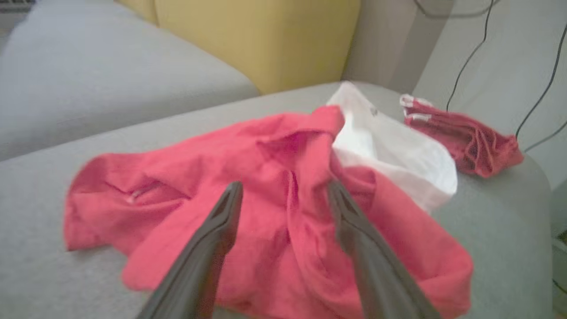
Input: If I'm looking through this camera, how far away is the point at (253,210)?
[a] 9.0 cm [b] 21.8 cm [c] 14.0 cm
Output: c
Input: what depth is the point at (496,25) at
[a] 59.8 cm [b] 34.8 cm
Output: a
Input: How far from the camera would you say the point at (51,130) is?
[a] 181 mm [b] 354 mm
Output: b
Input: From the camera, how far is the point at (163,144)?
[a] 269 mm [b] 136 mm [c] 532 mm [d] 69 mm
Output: a
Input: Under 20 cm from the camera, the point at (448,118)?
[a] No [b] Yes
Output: a
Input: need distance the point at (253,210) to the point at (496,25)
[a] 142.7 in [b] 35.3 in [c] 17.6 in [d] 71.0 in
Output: b
